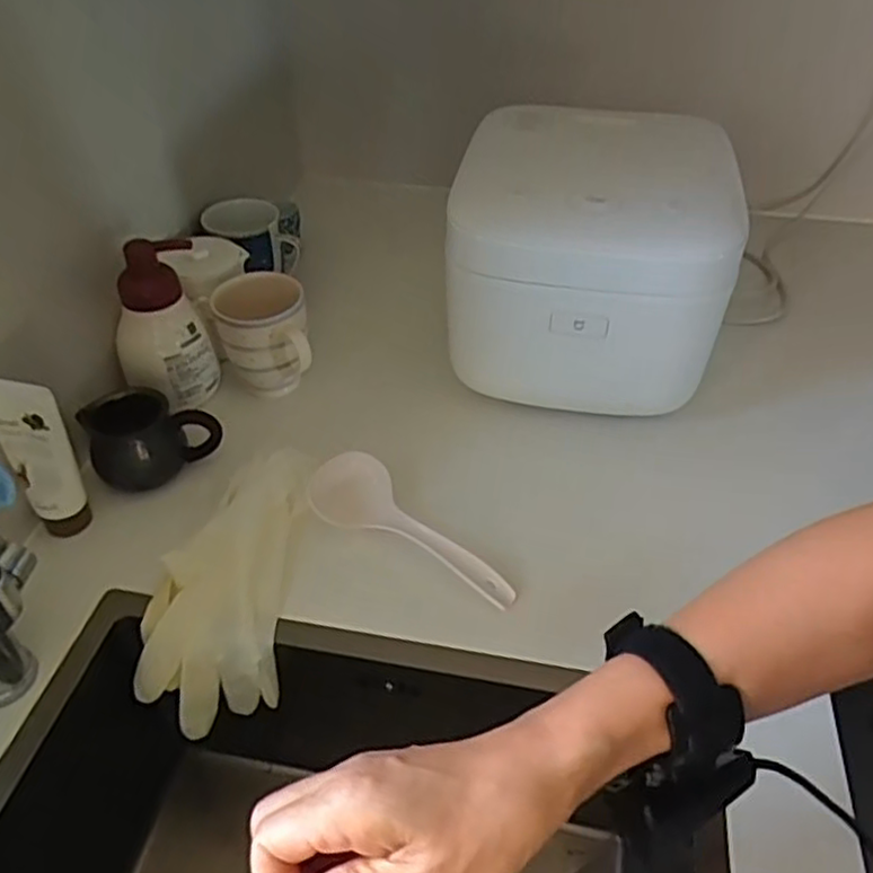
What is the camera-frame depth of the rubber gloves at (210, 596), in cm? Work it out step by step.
Edges: (243, 469), (205, 737)
Real size across the line of sight ≈ 21.0 cm
Size in the image = √((243 − 205)² + (737 − 469)²) = 271 px
Focal length ≈ 740 px
Depth = focal length × real size / size in the image = 740 × 21.0 / 271 = 57.3 cm
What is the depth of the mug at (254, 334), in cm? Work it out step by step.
Edges: (264, 272), (264, 395)
Real size across the line of sight ≈ 11.5 cm
Size in the image = 395 − 272 = 123 px
Depth = focal length × real size / size in the image = 740 × 11.5 / 123 = 69.2 cm
